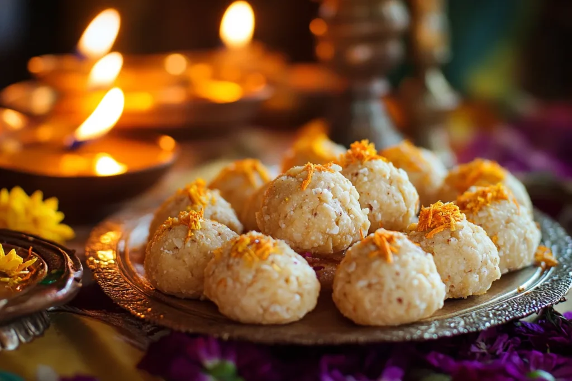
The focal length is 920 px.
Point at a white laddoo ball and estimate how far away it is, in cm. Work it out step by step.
Position in the image: (261, 281)
Edges: (206, 269), (318, 294)
Size in pixels = √((318 - 206)² + (294 - 269)²) = 115 px
True size ≈ 4.1 cm
Distance = focal length · true size / size in pixels = 920 · 4.1 / 115 = 32.8 cm
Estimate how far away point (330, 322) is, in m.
0.33
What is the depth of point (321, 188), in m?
0.35
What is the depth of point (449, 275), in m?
0.34
